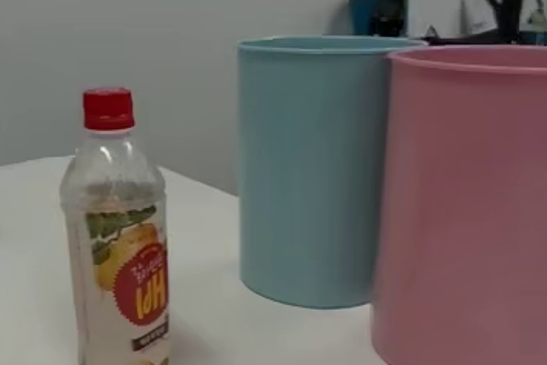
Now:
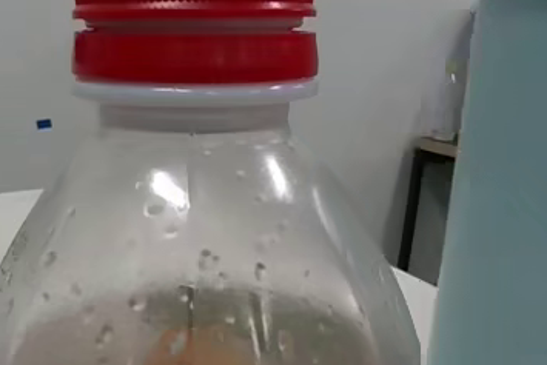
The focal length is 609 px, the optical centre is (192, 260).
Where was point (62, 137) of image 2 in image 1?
out of view
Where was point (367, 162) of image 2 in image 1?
hidden
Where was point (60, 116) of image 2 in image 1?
out of view
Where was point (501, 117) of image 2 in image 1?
[246, 105]
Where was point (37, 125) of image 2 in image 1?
out of view
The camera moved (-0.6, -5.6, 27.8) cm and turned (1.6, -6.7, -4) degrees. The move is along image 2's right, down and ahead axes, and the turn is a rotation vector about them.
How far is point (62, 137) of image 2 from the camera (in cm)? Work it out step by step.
In image 1: out of view, so can't triangulate
Depth ≈ 128.3 cm
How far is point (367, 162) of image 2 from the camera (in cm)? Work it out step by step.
In image 1: hidden, so can't triangulate
Depth ≈ 172.2 cm
